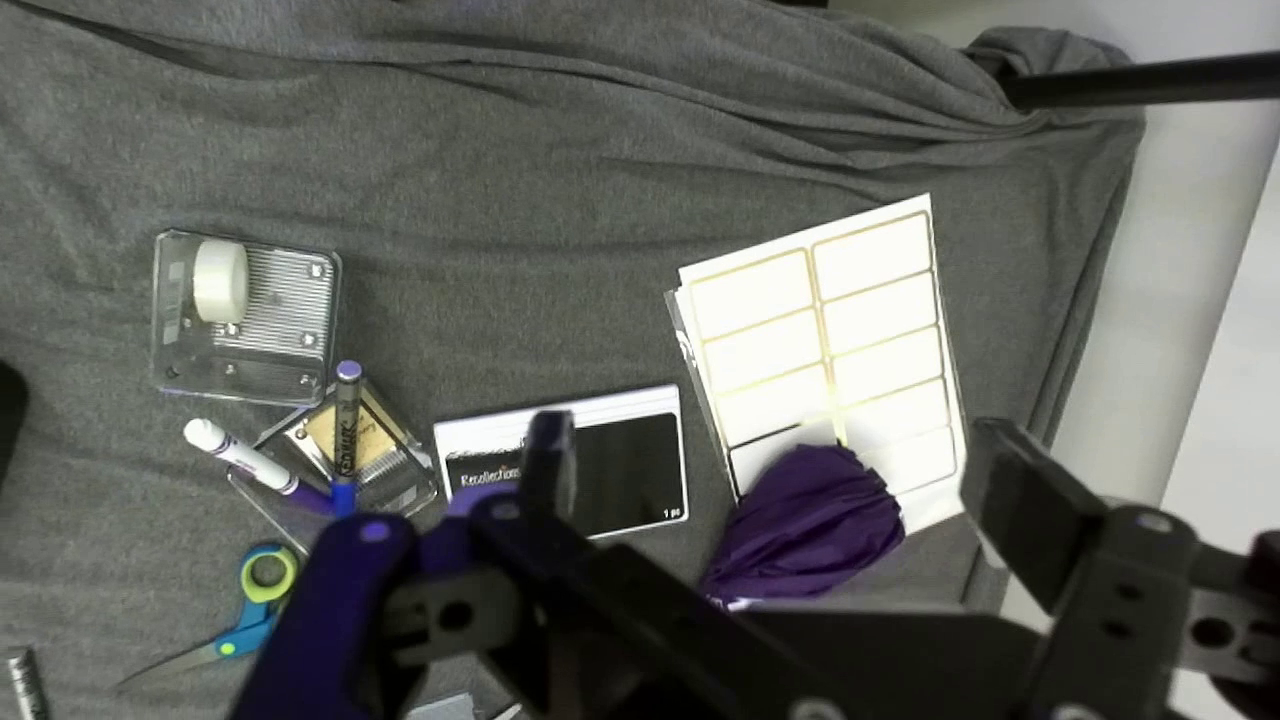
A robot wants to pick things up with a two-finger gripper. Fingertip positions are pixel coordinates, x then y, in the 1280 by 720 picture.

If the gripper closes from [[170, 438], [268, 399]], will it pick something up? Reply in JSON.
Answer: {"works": true}

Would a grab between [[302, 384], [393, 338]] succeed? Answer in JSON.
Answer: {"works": true}

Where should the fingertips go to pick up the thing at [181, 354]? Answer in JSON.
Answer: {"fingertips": [[167, 423], [273, 408]]}

